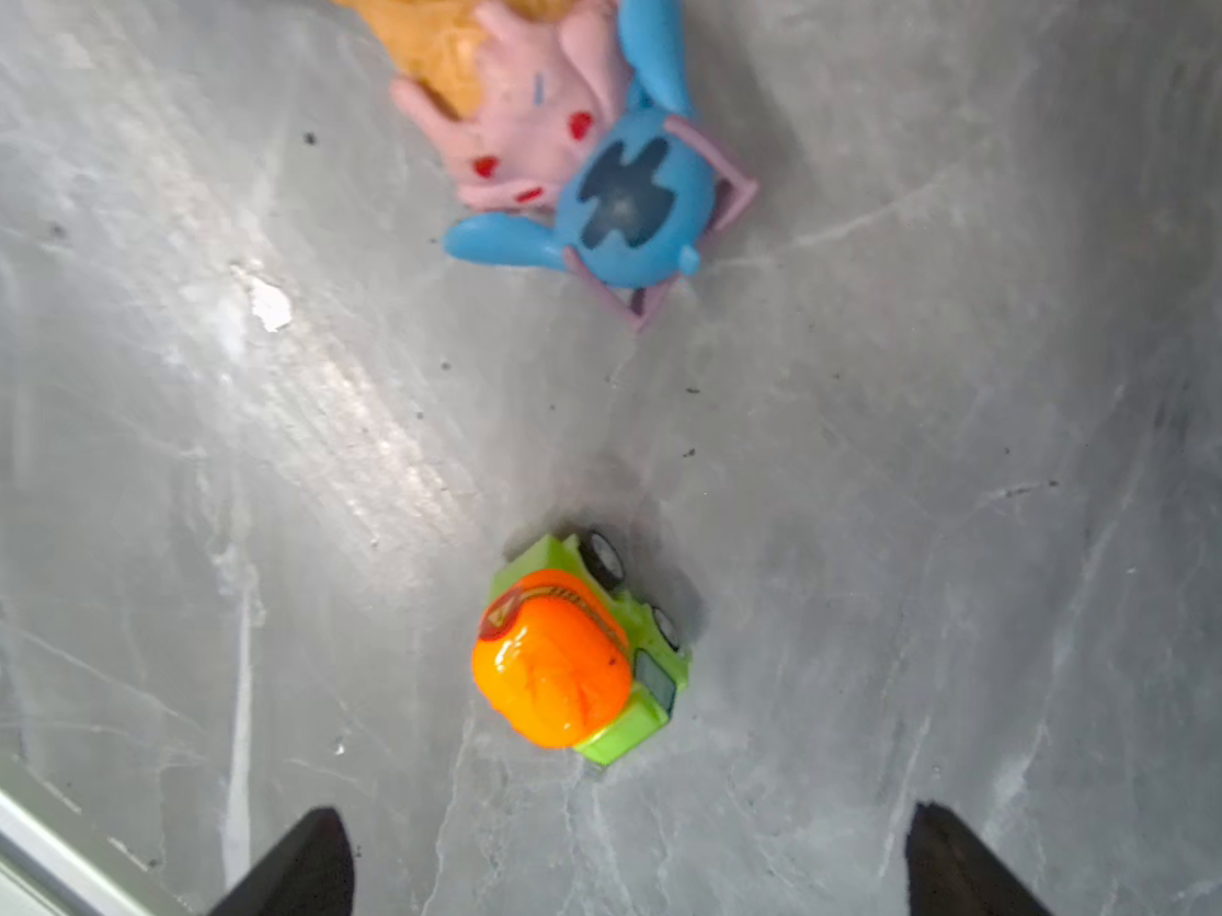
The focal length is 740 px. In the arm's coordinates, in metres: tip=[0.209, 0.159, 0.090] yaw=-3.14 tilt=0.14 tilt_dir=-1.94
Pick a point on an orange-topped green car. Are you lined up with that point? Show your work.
Orange-topped green car: at (578, 661)
Where the gripper would land: (603, 602)
Gap right in the image: about -0.005 m
Gap up in the image: about -0.007 m
Image right, in the arm's axes = (cos(yaw), sin(yaw)) = (cos(-3.14), sin(-3.14)) = (-1.000, -0.002)
Image up, in the arm's axes = (-sin(yaw), cos(yaw)) = (0.002, -1.000)
Move = gap right * image right + gap up * image up = -0.005 * (-1.000, -0.002) + (-0.007) * (0.002, -1.000) = (0.005, 0.007) m
New position = tip + move = (0.209, 0.159) + (0.005, 0.007) = (0.214, 0.166) m
Distance to move = sqrt(0.005^2 + 0.007^2) = 0.009 m
Lined up (within 0.02 m)? 0.009 < 0.02, so yes
